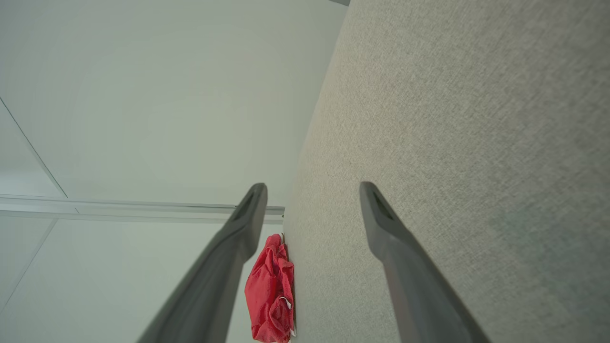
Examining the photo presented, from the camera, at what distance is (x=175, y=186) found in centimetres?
108.2

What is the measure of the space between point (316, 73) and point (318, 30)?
129 millimetres

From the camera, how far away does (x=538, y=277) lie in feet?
0.356

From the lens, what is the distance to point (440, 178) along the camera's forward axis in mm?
159

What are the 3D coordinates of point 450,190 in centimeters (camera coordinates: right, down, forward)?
(9.5, 1.3, 15.2)

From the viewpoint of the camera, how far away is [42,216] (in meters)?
1.014

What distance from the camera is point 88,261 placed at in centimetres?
88.3

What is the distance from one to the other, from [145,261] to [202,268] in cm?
110.2

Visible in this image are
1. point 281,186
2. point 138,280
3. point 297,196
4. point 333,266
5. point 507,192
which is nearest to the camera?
point 507,192

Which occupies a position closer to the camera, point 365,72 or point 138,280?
point 365,72

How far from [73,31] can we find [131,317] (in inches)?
35.98

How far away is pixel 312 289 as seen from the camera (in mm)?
385

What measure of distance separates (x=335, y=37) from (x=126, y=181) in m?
1.052

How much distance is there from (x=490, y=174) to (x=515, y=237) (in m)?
0.035

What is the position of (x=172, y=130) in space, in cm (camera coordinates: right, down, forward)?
(-49.3, -14.9, 86.7)

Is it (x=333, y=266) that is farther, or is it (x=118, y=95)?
(x=118, y=95)

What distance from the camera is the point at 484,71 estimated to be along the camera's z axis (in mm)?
133

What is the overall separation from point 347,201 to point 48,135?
1140 millimetres

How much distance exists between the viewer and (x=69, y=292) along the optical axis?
79.8cm

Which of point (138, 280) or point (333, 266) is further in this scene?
point (138, 280)

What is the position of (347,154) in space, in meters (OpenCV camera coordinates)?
(0.052, -0.020, 0.286)

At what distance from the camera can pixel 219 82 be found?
2.477ft

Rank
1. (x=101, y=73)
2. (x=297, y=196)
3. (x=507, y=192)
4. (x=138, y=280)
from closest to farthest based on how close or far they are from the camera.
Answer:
(x=507, y=192)
(x=297, y=196)
(x=101, y=73)
(x=138, y=280)
